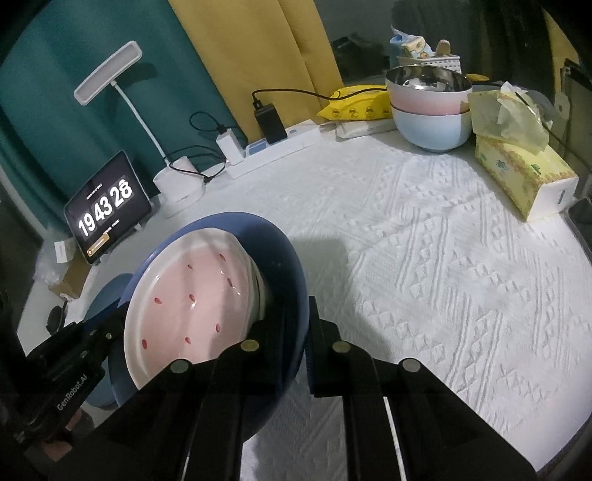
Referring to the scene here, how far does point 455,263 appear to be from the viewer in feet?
0.50

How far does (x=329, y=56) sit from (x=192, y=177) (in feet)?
1.17

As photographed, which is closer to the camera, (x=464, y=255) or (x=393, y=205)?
(x=464, y=255)

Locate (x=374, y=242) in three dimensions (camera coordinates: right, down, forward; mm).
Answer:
(76, 1, 201)

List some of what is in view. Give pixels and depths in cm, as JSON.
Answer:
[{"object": "clock", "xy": [107, 209], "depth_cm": 39.5}, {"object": "stacked bowls", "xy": [430, 107], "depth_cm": 18.1}]

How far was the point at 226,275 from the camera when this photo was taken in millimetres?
163

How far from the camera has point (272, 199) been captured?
1.012 ft

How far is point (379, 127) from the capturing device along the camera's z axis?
32.0cm

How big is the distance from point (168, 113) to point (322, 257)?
420 millimetres

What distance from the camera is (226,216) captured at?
0.16 meters

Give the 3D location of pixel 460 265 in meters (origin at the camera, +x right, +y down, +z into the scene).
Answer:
(0.138, 0.020, 0.149)

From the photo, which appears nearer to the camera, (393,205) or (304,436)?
(304,436)

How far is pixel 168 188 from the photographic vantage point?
1.331 feet

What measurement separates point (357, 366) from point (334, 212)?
0.20 m

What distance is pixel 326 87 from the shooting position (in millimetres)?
357

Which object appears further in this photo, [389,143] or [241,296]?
[389,143]

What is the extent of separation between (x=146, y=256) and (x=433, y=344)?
423 millimetres

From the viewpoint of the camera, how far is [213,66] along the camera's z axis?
295 mm
